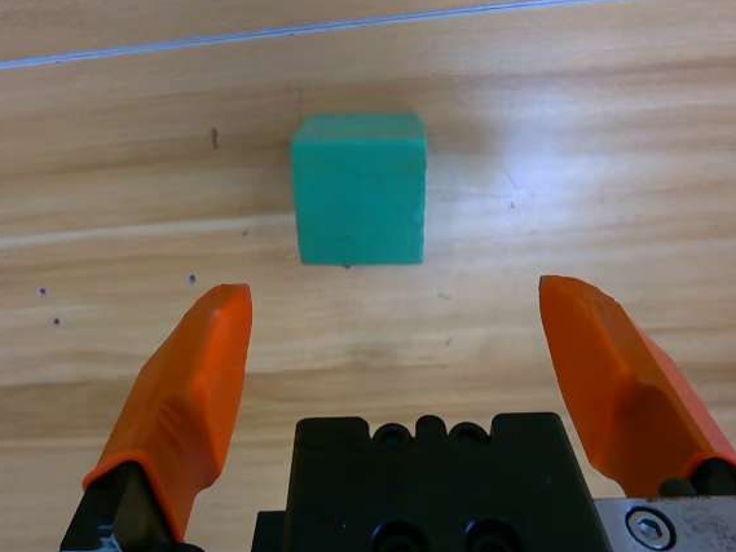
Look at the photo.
How far back from the lens is the green cube at (357, 190)?
152 mm

What depth would a depth sensor at the camera report for the spot at pixel (545, 63)?
173 mm

Distance of the green cube at (357, 190) relative to the spot at pixel (630, 133)?
105 mm

Is the spot at pixel (630, 133) at a shallower depth than the spot at pixel (282, 464)?
Yes

Note to self: check how much farther the spot at pixel (734, 169) is from the camera than the spot at pixel (515, 460).
116 mm

